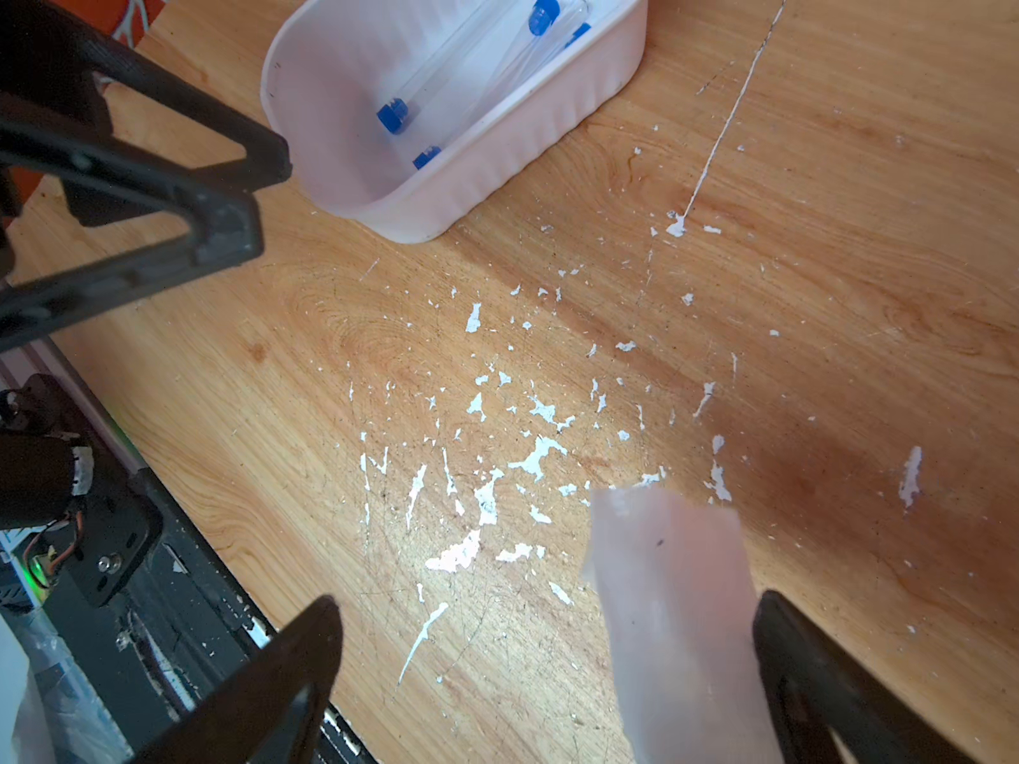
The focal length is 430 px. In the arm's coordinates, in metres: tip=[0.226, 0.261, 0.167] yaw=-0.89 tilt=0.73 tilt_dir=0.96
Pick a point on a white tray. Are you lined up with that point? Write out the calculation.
White tray: pixel (348, 49)
Going straight down, the gripper lands at: (616, 535)
Error right in the image ≈ -0.177 m
Error up in the image ≈ 0.307 m
Image right, in the arm's axes = (cos(yaw), sin(yaw)) = (cos(-0.89), sin(-0.89)) = (0.629, -0.777)
Image up, in the arm's axes = (-sin(yaw), cos(yaw)) = (0.777, 0.629)
Move = error right × image right + error up × image up = -0.177 × (0.629, -0.777) + 0.307 × (0.777, 0.629) = (0.127, 0.331) m
New position = tip + move = (0.226, 0.261) + (0.127, 0.331) = (0.353, 0.592) m
Distance to move = √(0.127² + 0.331²) = 0.355 m
Lined up (within 0.02 m)? 0.355 ≥ 0.02, so no
